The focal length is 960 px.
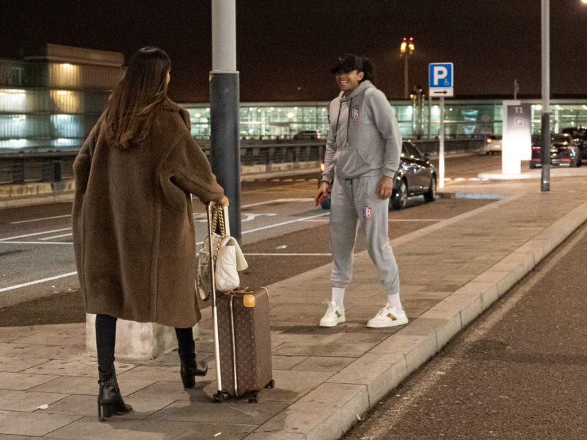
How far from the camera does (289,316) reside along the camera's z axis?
742 centimetres

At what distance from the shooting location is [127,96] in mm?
4818

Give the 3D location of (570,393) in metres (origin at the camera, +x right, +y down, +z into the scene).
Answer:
(1.61, 1.01, 5.60)

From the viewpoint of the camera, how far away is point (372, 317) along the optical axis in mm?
7152

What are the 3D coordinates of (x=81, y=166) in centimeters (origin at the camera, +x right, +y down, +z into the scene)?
(-109, -28, 492)

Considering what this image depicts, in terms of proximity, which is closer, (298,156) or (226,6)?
(226,6)

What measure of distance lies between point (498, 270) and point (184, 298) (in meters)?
5.35

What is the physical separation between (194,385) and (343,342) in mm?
1369

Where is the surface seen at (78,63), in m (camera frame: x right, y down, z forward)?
(-17.72, -12.87, 78.63)

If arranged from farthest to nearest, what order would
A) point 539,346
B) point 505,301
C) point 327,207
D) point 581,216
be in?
point 327,207 > point 581,216 > point 505,301 > point 539,346

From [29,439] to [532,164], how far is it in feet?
130

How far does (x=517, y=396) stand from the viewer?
5.57 metres

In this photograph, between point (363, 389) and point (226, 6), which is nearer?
point (363, 389)

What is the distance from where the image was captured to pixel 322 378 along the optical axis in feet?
17.7

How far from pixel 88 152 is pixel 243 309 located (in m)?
1.14

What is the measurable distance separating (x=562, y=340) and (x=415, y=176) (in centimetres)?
1436

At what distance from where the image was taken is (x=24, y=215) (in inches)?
808

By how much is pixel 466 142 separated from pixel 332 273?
71.8 m

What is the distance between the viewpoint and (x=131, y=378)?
18.2 ft

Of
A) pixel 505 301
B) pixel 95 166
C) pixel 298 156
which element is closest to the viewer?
pixel 95 166

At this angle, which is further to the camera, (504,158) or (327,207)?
(504,158)

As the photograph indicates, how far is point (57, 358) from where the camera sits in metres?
6.14

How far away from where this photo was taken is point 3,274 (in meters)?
11.3
